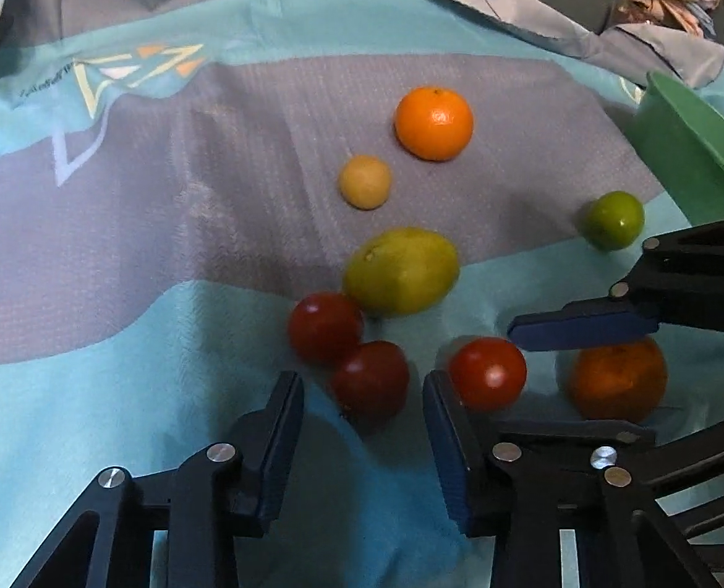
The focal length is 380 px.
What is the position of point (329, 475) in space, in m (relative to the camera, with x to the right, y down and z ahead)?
(-0.010, 0.055, 0.107)

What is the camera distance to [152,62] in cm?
24.2

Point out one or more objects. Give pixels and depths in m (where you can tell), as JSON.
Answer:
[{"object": "striped cloth", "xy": [59, 242], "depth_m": 0.148}, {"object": "green lime", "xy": [613, 220], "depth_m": 0.177}, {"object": "red tomato", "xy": [370, 381], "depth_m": 0.119}, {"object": "green bowl", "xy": [702, 155]}, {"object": "small tan fruit", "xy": [365, 182], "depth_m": 0.172}, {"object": "yellow-green fruit", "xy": [401, 268], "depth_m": 0.135}]

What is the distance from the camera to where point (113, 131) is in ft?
0.595

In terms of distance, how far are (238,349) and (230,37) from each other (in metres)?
0.304

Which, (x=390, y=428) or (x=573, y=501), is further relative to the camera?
(x=390, y=428)

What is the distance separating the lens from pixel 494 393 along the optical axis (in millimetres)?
125

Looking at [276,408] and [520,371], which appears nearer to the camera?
[276,408]

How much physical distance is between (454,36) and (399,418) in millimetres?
385

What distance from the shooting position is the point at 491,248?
0.184 meters

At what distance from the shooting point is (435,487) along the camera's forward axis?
4.47 inches

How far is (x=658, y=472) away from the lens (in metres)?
0.064

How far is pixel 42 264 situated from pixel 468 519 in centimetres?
20.4

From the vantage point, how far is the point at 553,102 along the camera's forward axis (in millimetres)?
243

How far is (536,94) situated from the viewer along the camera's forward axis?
247 millimetres

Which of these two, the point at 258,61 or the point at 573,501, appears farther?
the point at 258,61

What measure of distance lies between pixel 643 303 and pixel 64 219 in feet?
0.866

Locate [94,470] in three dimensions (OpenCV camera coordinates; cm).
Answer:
(-9.6, 6.4, 10.1)
